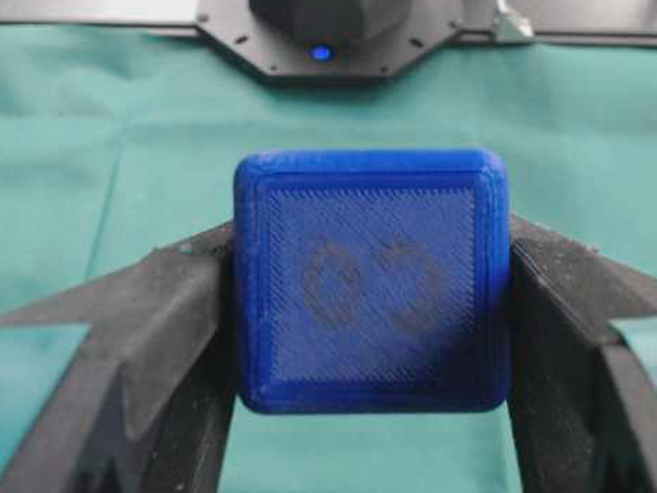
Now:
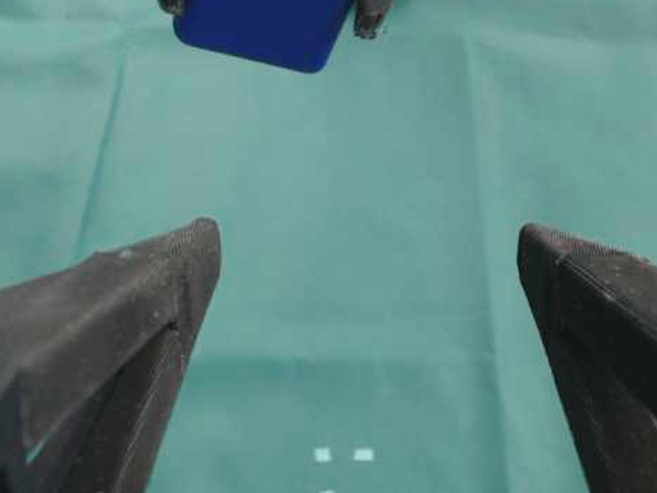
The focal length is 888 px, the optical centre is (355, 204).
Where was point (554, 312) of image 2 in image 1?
on the gripper
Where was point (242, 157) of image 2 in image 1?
hidden
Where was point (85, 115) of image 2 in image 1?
[75, 219]
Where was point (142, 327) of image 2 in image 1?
on the gripper
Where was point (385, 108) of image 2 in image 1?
hidden
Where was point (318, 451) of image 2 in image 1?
out of view
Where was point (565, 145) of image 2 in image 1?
hidden
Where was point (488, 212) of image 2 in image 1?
hidden
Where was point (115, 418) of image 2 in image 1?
on the gripper
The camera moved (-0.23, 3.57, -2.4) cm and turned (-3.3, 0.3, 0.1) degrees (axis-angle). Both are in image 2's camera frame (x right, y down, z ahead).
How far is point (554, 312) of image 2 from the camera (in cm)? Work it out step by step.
In image 1: it moves with the camera, so can't triangulate
Depth by eye ~ 14.6 cm
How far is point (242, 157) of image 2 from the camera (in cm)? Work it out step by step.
In image 1: hidden, so can't triangulate
Depth by eye ~ 56.1 cm
